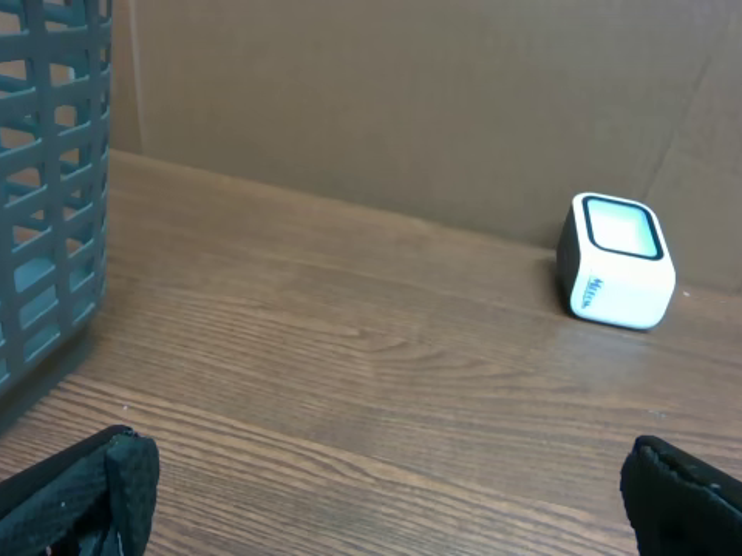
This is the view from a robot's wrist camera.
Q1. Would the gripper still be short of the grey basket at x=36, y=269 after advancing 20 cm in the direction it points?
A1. No

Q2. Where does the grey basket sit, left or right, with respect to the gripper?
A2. Left

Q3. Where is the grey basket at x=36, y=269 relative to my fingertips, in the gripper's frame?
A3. Left: 18.0 cm, then down: 3.7 cm, then forward: 16.4 cm

